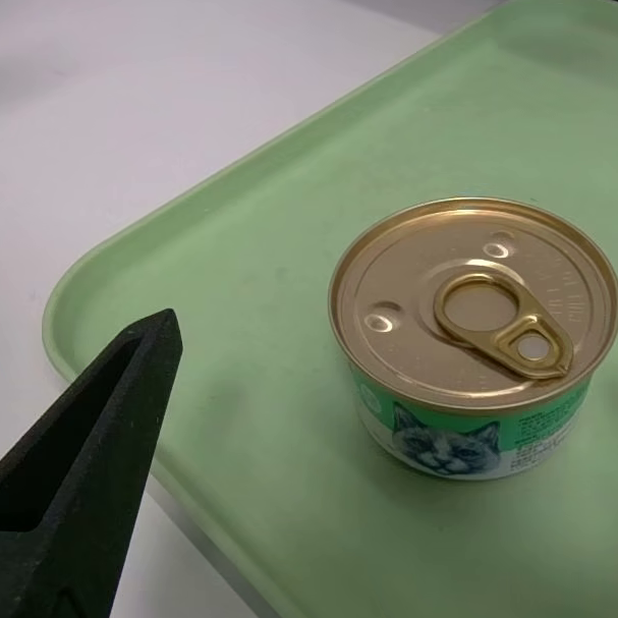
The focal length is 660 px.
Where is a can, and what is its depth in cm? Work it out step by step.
Location: (473, 281)
Edges: (398, 457), (524, 205)
Span in the image = √((524 − 398)² + (457 − 205)²) = 282 px
True span ≈ 7.0 cm
Distance = focal length × true span ÷ span in the image = 660 × 7.0 ÷ 282 = 16.4 cm
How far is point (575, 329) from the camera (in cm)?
14.4
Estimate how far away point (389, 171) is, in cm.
23.9
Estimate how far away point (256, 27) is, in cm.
31.8
